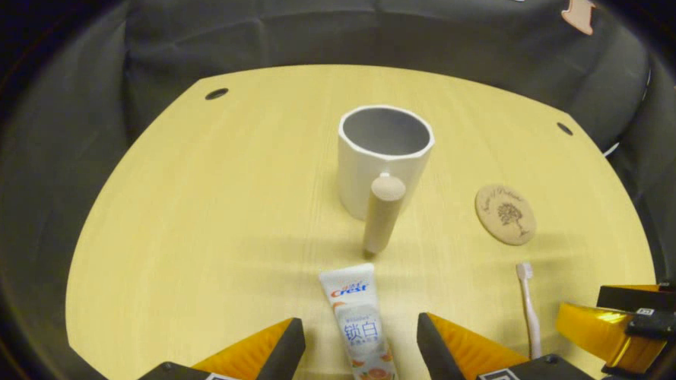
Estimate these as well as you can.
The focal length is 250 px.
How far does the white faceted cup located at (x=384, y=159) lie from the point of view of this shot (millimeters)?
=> 168 millimeters
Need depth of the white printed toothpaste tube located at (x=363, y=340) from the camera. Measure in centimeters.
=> 14.4 centimeters
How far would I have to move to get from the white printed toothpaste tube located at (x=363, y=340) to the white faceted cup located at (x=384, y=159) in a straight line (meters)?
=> 0.153 meters
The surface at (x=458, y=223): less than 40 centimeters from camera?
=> yes
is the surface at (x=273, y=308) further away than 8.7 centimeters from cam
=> yes
